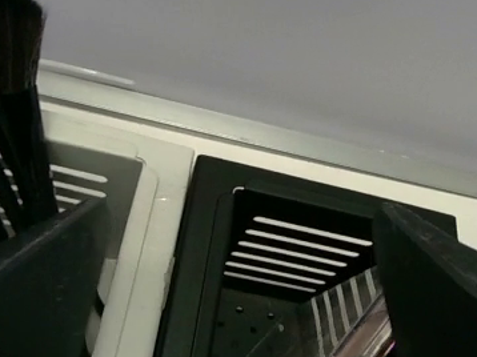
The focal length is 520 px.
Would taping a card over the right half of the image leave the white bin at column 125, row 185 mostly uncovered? yes
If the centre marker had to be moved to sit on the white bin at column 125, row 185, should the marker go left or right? left
